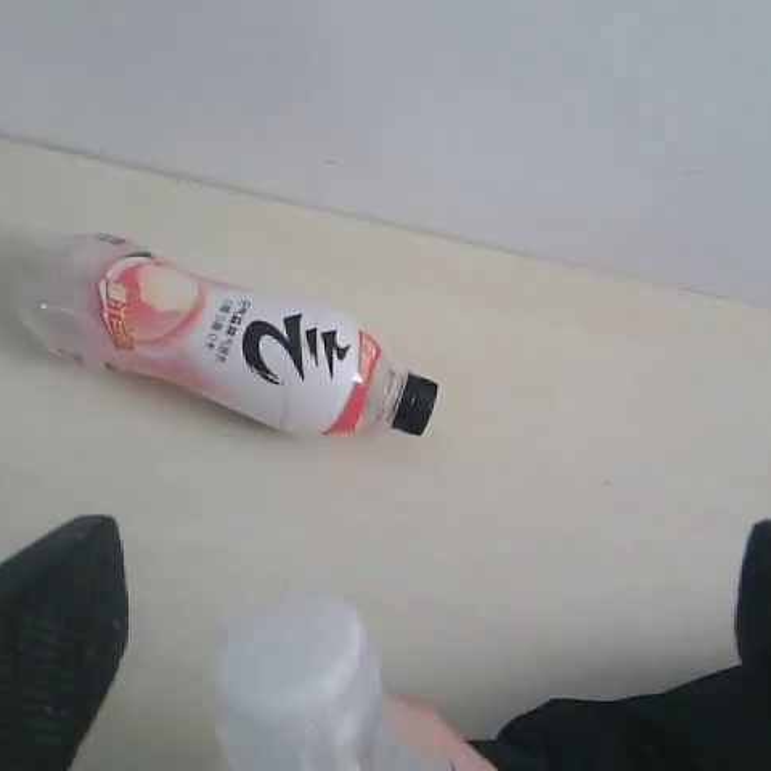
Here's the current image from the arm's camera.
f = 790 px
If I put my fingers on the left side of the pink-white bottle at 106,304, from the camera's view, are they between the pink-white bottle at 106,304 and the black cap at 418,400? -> no
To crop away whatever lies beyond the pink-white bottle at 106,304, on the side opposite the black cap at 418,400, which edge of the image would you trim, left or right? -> left
